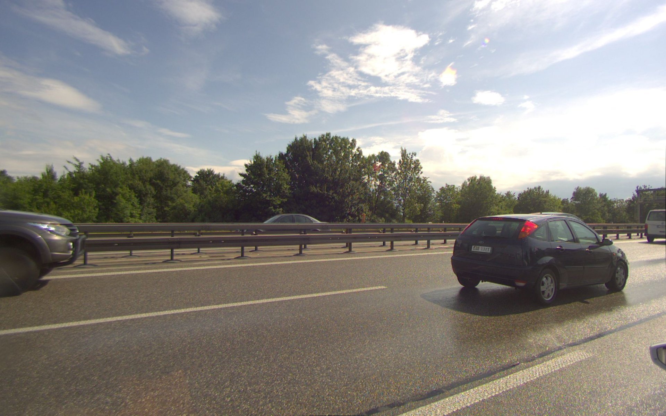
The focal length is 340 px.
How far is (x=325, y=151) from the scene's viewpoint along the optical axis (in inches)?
1707

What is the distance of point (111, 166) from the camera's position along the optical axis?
46.6m

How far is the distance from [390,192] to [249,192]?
17.7 meters

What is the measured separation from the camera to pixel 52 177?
47652 millimetres

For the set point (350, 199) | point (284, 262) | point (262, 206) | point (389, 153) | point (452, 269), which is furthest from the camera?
point (389, 153)

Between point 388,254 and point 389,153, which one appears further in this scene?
point 389,153

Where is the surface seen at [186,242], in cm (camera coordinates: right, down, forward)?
(-418, 87, 959)

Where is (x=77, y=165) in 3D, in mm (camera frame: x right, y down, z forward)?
(-34794, -5800, 45986)

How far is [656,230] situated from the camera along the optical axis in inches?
808

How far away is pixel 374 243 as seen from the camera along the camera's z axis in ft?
50.6

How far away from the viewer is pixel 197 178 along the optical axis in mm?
67823

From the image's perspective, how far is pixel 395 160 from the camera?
48711 mm

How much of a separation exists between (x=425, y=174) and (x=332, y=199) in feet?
99.3

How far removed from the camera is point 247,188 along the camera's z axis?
1484 inches

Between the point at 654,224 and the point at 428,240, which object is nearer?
the point at 428,240

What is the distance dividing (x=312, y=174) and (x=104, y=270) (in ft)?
107

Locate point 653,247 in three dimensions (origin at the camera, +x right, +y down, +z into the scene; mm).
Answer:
(14402, 1613, 15470)

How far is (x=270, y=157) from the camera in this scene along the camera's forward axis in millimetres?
38141

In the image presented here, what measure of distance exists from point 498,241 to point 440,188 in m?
65.7

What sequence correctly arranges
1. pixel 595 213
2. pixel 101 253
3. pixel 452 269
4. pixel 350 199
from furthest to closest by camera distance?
1. pixel 595 213
2. pixel 350 199
3. pixel 101 253
4. pixel 452 269

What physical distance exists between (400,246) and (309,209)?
25004 millimetres

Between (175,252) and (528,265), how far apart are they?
10.1 metres

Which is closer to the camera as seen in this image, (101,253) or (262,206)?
(101,253)
